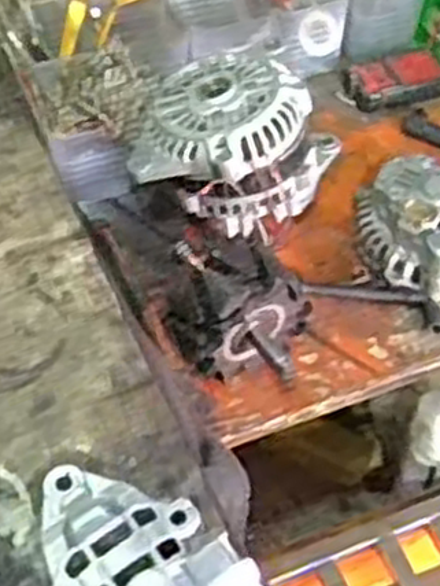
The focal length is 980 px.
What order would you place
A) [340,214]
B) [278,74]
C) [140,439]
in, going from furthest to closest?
[340,214], [278,74], [140,439]

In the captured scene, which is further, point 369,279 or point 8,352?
point 369,279

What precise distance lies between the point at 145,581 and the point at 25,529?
12.3cm

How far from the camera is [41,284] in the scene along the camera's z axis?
75.5 cm

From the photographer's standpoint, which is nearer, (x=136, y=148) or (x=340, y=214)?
(x=136, y=148)

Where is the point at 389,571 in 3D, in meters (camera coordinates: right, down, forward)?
(0.166, 0.267, 1.003)

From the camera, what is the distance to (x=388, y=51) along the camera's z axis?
41.57 inches

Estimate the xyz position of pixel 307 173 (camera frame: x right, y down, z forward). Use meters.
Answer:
(0.076, -0.103, 0.843)

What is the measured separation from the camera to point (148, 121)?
0.81 meters

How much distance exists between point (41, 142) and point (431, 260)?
354 millimetres

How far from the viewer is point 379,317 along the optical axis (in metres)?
0.84

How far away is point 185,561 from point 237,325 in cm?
22.1

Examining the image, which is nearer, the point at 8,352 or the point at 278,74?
the point at 8,352

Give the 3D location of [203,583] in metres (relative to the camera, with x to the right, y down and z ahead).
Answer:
(-0.009, 0.157, 0.566)

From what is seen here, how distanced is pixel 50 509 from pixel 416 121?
56.8 centimetres

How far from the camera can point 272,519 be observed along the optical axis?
4.025 feet

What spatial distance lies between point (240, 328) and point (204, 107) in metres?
0.19

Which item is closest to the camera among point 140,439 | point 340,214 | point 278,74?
point 140,439

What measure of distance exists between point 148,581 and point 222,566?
1.74 inches

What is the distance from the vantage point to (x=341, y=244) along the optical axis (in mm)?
892

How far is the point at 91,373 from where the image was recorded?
2.328 ft

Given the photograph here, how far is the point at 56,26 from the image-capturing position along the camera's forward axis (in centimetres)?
97.3

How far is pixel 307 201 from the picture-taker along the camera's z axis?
0.88m
